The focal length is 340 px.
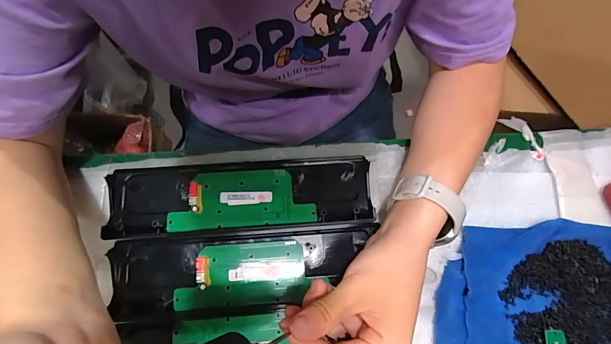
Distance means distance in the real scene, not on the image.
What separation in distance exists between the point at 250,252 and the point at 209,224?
0.047m

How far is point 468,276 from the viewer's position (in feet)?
1.034

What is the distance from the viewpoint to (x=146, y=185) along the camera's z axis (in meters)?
0.331

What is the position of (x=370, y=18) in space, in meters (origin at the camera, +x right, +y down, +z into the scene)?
(0.054, -0.128, 0.285)

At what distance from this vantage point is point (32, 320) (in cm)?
14.3

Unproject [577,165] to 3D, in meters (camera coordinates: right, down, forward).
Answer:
(0.287, -0.006, 0.359)

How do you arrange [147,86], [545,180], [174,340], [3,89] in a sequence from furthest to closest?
[147,86] > [545,180] > [174,340] > [3,89]

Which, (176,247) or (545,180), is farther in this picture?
(545,180)

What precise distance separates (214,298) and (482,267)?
0.247 m

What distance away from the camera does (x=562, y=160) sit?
357mm

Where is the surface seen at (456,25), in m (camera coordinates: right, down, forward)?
(0.136, -0.132, 0.307)

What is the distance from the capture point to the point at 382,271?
0.230 metres

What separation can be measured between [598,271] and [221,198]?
0.366m

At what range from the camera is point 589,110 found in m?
1.076

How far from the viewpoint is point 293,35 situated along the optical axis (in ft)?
0.941

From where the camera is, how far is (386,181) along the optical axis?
34.4cm

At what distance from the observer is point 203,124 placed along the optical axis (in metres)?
0.541

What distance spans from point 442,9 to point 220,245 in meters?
0.291

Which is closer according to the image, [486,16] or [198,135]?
[486,16]

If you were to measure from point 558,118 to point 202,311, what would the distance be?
3.520 feet

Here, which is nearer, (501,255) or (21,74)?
(21,74)

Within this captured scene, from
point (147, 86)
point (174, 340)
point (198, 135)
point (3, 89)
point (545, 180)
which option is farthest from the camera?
point (147, 86)

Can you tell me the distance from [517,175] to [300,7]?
10.84 inches
